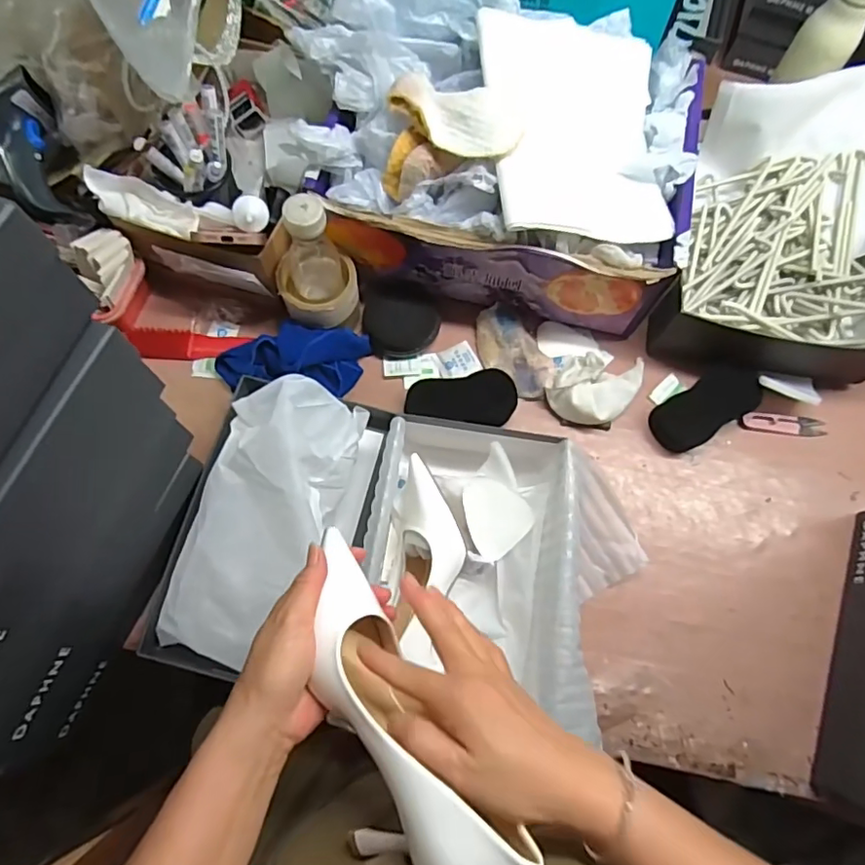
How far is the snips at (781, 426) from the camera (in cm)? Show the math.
Opposite edges: (738, 421), (825, 430)
Actual span: about 10.5 cm
Span in pixels = sqrt((825 - 738)^2 + (430 - 421)^2) = 87 px
Focal length: about 560 px
Distance = focal length * actual span / span in pixels = 560 * 10.5 / 87 = 67.6 cm
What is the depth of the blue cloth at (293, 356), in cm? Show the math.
Opposite edges: (216, 357), (362, 368)
Actual span: about 17.3 cm
Span in pixels = sqrt((362 - 216)^2 + (368 - 357)^2) = 146 px
Distance = focal length * actual span / span in pixels = 560 * 17.3 / 146 = 66.4 cm
